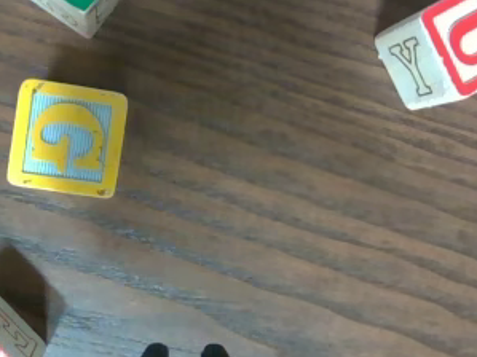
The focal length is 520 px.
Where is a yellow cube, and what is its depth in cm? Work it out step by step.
Pixel: (70, 117)
Edge pixels: (13, 130), (122, 146)
Span in pixels = √((122 − 13)² + (146 − 130)²) = 110 px
Real span ≈ 3.0 cm
Depth = focal length × real span / span in pixels = 520 × 3.0 / 110 = 14.2 cm
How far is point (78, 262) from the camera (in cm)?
17.6
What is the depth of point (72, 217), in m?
0.175
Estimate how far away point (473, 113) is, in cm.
19.1
